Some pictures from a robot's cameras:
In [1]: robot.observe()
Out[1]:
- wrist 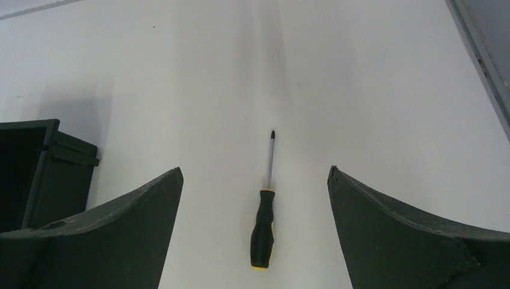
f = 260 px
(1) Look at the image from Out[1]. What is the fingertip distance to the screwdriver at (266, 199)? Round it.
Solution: Around 6 inches.
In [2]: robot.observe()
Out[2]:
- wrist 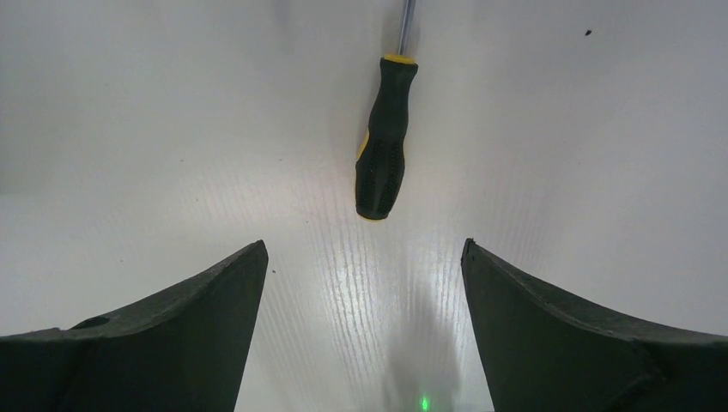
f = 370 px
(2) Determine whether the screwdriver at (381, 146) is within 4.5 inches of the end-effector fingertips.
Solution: Yes.
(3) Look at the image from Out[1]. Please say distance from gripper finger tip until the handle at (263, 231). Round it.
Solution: Around 6 inches.
